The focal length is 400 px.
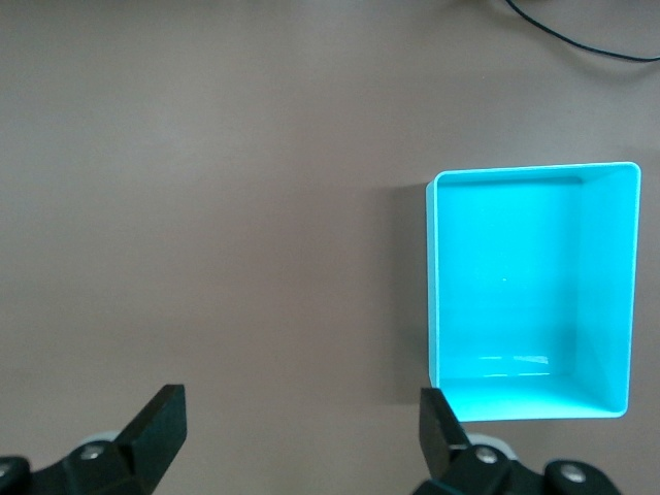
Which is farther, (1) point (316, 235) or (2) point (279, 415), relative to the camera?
(2) point (279, 415)

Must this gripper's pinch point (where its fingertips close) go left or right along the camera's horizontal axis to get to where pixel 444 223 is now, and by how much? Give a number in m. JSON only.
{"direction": "right", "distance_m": 0.173}

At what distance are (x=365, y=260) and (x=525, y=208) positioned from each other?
0.240m

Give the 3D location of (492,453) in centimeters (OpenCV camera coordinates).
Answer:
(4.1, 5.3, 10.2)

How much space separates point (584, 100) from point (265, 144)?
1.472 ft

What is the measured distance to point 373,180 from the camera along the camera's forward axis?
57.3cm

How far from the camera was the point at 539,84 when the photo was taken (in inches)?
21.51

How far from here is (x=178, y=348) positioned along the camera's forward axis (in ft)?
2.032

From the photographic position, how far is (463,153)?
56.3 centimetres

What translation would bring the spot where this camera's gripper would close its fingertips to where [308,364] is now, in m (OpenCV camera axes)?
(-0.026, 0.118, 0.451)

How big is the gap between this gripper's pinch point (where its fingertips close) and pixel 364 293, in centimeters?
43.6

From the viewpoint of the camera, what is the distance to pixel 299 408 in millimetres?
625

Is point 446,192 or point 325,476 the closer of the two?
point 446,192

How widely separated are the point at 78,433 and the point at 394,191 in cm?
63.8

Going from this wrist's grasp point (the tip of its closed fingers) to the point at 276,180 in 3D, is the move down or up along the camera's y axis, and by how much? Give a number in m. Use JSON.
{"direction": "up", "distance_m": 0.159}

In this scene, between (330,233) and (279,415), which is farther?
(279,415)

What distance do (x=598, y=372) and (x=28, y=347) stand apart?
0.858 meters

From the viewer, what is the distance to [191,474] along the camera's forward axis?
2.128 feet

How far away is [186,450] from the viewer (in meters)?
0.643

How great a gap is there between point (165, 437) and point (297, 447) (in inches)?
22.16

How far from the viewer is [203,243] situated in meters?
0.595

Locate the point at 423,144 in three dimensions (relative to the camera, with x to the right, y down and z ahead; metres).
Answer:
(0.128, -0.148, 0.564)

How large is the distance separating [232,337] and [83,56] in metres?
0.463

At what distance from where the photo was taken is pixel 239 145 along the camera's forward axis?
1.883 ft

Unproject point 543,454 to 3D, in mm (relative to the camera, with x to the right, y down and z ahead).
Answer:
(332, 322, 620)
